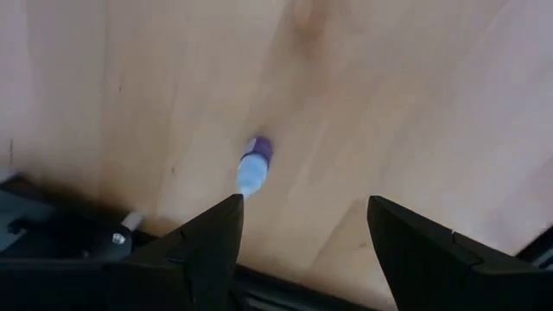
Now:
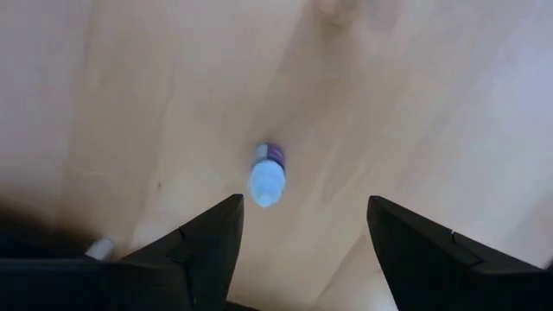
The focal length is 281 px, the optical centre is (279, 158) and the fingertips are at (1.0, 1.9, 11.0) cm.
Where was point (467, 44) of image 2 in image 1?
[437, 49]
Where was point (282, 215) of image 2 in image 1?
[273, 196]
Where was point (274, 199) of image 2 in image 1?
[255, 188]
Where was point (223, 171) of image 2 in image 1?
[222, 158]
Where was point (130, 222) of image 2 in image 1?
[153, 198]
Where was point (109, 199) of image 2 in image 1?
[136, 181]
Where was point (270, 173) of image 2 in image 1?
[254, 165]
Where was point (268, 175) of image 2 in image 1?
[252, 167]
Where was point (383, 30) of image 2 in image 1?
[353, 38]
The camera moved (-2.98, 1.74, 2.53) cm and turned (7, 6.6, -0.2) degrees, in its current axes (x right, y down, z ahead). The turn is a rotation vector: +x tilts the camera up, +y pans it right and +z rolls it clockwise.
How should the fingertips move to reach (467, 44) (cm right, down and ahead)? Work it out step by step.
Same point in image 1: (437, 49)
Lens distortion: small
With the camera's turn undone = (437, 49) rotated by (-7, -6.6, 0.2) degrees = (392, 92)
Disparity in x = 392 - 467 = -75 px
Pixels from centre = 392 - 279 = 113 px
Depth = (focal length * move right - pixels from centre * move ahead) / disparity = (281 * (-2.98) - 113 * 2.53) / (-75) = (-837.38 - 285.89) / (-75) = -1123.27 / (-75) = 15.0 cm
Right of the camera = (x - centre x) * depth / focal length = (467 - 279) * 15.0 / 281 = 10.0 cm
Down from the camera = (y - centre y) * depth / focal length = (44 - 158) * 15.0 / 281 = -6.1 cm
From the fingertips = (right, down, depth) - fingertips = (10.0, -6.1, 15.0) - (1.0, 1.9, 11.0) = (9.0, -8.0, 4.0) cm
Would closing now pinch that exact spot? no
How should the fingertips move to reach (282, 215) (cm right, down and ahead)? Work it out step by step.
Same point in image 1: (273, 196)
Lens distortion: small
With the camera's turn undone = (273, 196) rotated by (-7, -6.6, 0.2) degrees = (240, 232)
Disparity in x = 240 - 282 = -42 px
Pixels from centre = 240 - 279 = -39 px
Depth = (focal length * move right - pixels from centre * move ahead) / disparity = (281 * (-2.98) - (-39) * 2.53) / (-42) = (-837.38 - (-98.67)) / (-42) = -738.71 / (-42) = 17.6 cm
Right of the camera = (x - centre x) * depth / focal length = (282 - 279) * 17.6 / 281 = 0.2 cm
Down from the camera = (y - centre y) * depth / focal length = (215 - 158) * 17.6 / 281 = 3.6 cm
From the fingertips = (right, down, depth) - fingertips = (0.2, 3.6, 17.6) - (1.0, 1.9, 11.0) = (-0.8, 1.7, 6.6) cm
Would closing now pinch that exact spot? no
